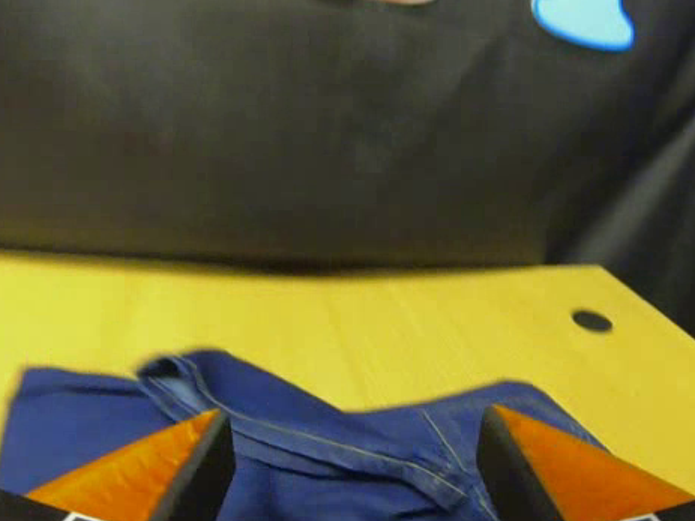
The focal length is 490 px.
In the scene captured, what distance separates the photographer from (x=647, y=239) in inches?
22.85

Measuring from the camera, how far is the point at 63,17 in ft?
1.00

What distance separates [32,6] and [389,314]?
46.9 cm

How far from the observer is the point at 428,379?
15.22 inches

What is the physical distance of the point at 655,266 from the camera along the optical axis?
59.7cm

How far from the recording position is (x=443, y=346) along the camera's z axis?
0.43 meters

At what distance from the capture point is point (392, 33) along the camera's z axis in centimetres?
39.4

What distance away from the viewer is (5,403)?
0.881 ft

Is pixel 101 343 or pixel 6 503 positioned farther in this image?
pixel 101 343

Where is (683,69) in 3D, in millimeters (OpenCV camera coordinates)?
(445, -277, 472)

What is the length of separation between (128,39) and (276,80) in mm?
140

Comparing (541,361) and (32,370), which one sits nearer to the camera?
(32,370)

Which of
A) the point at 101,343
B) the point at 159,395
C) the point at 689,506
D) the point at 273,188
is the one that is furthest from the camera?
the point at 273,188

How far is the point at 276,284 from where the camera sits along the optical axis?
1.582 feet

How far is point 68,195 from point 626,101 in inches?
24.74

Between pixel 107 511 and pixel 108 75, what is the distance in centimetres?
39.1

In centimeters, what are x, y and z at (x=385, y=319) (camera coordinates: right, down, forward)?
(3.6, 6.4, 45.7)
